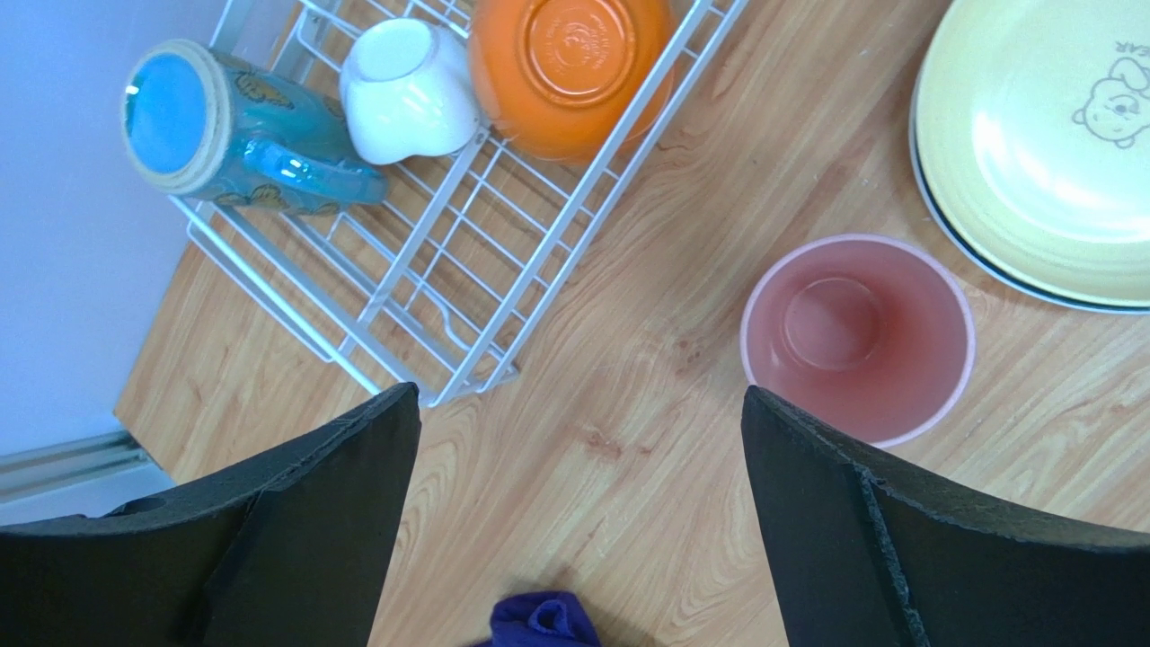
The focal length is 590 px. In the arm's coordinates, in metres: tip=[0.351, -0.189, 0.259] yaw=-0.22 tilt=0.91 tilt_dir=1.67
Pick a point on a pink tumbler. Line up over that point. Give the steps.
Pink tumbler: pixel (856, 335)
Spot straight below the gripper: (723, 350)
Offset right in the image: about 0.079 m
Offset up in the image: about 0.012 m
Image right, in the arm's axes = (cos(yaw), sin(yaw)) = (cos(-0.22), sin(-0.22)) = (0.976, -0.218)
Image up, in the arm's axes = (-sin(yaw), cos(yaw)) = (0.218, 0.976)
Move = offset right * image right + offset up * image up = 0.079 * (0.976, -0.218) + 0.012 * (0.218, 0.976) = (0.080, -0.006) m
New position = tip + move = (0.351, -0.189) + (0.080, -0.006) = (0.431, -0.195) m
Length of the move = sqrt(0.080^2 + (-0.006)^2) = 0.080 m
Lined up before moving (within 0.02 m)? 0.080 >= 0.02, so no
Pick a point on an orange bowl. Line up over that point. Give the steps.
Orange bowl: pixel (561, 52)
Spot straight below the gripper: (723, 350)
Offset right in the image: about -0.059 m
Offset up in the image: about 0.147 m
Image right, in the arm's axes = (cos(yaw), sin(yaw)) = (cos(-0.22), sin(-0.22)) = (0.976, -0.218)
Image up, in the arm's axes = (-sin(yaw), cos(yaw)) = (0.218, 0.976)
Move = offset right * image right + offset up * image up = -0.059 * (0.976, -0.218) + 0.147 * (0.218, 0.976) = (-0.026, 0.156) m
New position = tip + move = (0.351, -0.189) + (-0.026, 0.156) = (0.325, -0.033) m
Length of the move = sqrt((-0.026)^2 + 0.156^2) = 0.158 m
Lined up before moving (within 0.02 m)? 0.158 >= 0.02, so no
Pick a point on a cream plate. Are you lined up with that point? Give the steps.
Cream plate: pixel (1031, 113)
Spot straight below the gripper: (723, 350)
Offset right in the image: about 0.159 m
Offset up in the image: about 0.130 m
Image right, in the arm's axes = (cos(yaw), sin(yaw)) = (cos(-0.22), sin(-0.22)) = (0.976, -0.218)
Image up, in the arm's axes = (-sin(yaw), cos(yaw)) = (0.218, 0.976)
Move = offset right * image right + offset up * image up = 0.159 * (0.976, -0.218) + 0.130 * (0.218, 0.976) = (0.184, 0.092) m
New position = tip + move = (0.351, -0.189) + (0.184, 0.092) = (0.535, -0.097) m
Length of the move = sqrt(0.184^2 + 0.092^2) = 0.206 m
Lined up (within 0.02 m)? 0.206 >= 0.02, so no
